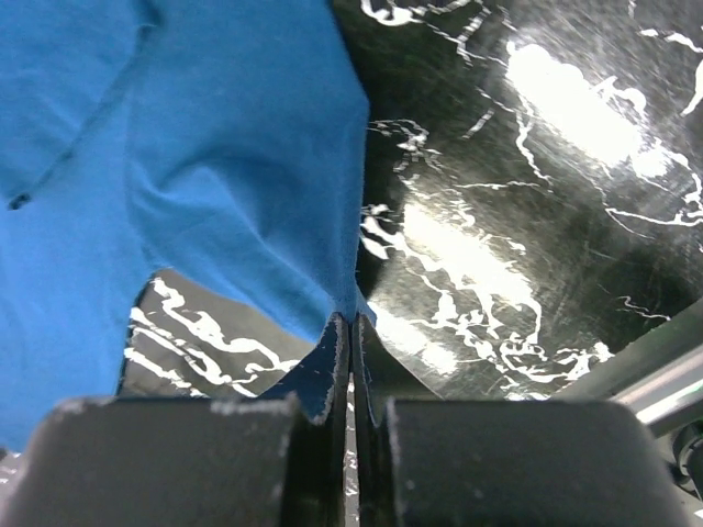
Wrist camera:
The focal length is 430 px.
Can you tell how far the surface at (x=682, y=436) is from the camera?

24 centimetres.

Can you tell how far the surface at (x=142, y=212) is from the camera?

25 centimetres.

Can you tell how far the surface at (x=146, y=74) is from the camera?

21 centimetres.

